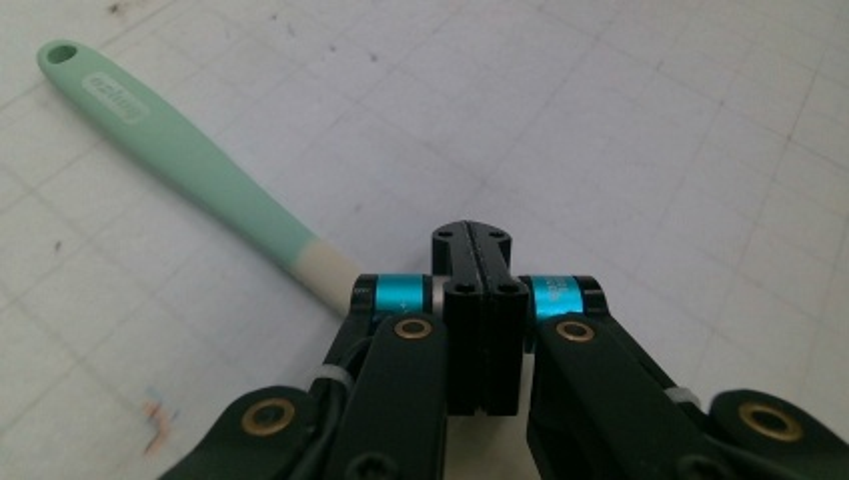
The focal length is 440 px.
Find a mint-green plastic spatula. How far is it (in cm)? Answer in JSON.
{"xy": [183, 165], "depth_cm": 11.9}
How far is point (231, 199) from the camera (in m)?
0.116
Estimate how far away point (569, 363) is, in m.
0.061
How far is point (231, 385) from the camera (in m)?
0.100
